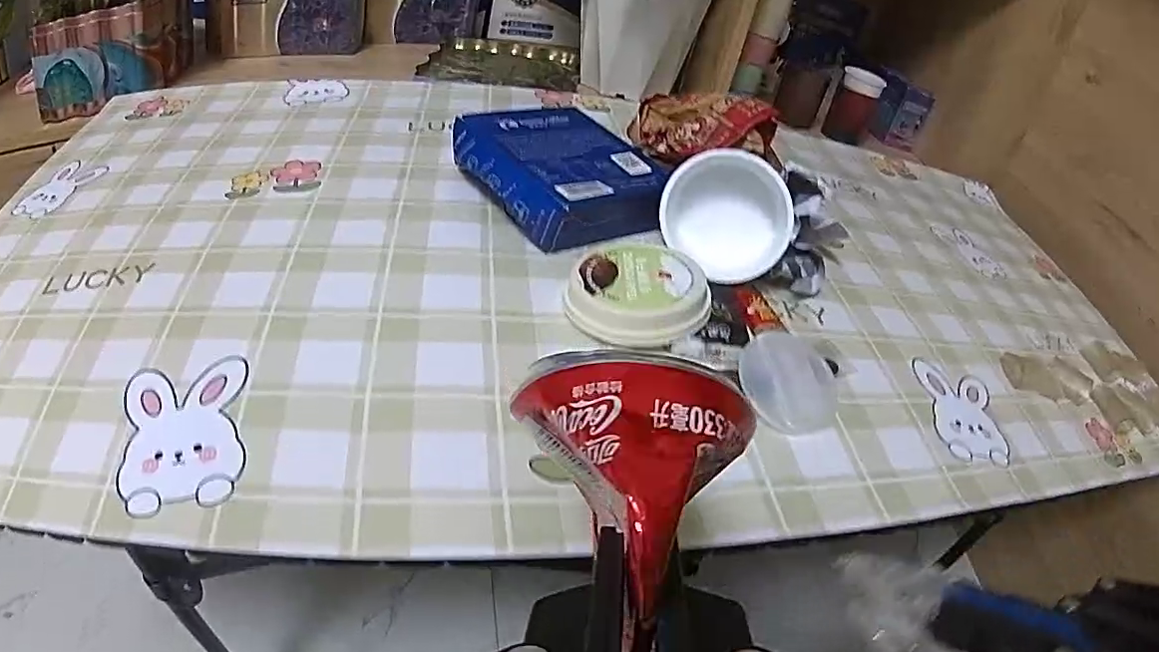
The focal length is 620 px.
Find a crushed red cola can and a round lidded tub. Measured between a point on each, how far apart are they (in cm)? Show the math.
Crushed red cola can: pixel (637, 442), depth: about 10.7 cm
Round lidded tub: pixel (637, 292), depth: about 34.7 cm
Gap across the image: about 6.3 cm
Depth gap = 34.7 - 10.7 = 24.0 cm
Total distance = sqrt(gap across the image^2 + depth gap^2) = sqrt(6.3^2 + 24.0^2) = 24.8 cm
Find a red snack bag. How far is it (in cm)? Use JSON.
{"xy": [701, 123], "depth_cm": 42.2}
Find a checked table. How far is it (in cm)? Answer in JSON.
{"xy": [288, 342], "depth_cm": 29.3}
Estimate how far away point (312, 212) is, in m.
0.377
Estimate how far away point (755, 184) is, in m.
0.393
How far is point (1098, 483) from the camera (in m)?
0.381
